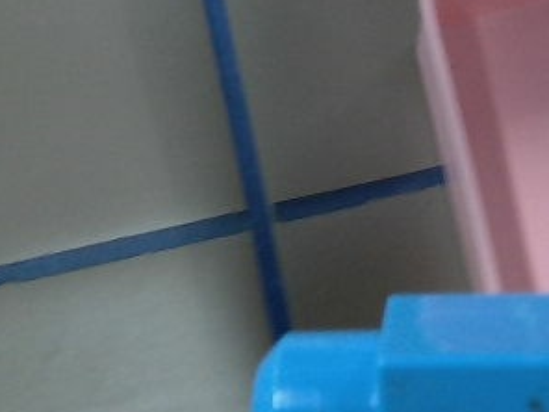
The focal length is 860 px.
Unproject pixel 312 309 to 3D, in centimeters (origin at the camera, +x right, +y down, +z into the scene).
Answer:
(1.9, 5.0, 42.0)

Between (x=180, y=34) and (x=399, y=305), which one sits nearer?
(x=399, y=305)

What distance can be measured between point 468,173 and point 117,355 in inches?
7.97

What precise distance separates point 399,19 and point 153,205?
0.488ft

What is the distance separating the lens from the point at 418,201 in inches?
16.32

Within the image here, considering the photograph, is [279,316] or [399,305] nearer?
[399,305]

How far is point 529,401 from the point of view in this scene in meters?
0.123

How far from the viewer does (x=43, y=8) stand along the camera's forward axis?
1.379 feet

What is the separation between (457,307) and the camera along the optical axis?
14.5 centimetres

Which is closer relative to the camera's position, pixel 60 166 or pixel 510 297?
pixel 510 297

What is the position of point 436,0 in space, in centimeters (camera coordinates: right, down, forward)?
(6.1, -7.8, 32.0)

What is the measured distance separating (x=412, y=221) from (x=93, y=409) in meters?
0.177

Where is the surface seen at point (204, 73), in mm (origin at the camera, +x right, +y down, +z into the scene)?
(-33, -64, 418)

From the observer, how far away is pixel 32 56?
0.422 meters

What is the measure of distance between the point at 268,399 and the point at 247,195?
0.277 m

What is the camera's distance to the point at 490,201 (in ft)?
1.345

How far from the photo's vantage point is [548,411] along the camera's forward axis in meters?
0.123

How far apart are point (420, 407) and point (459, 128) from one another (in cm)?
19.8

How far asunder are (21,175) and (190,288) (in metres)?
0.096

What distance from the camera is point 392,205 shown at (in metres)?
0.416

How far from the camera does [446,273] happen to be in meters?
0.416
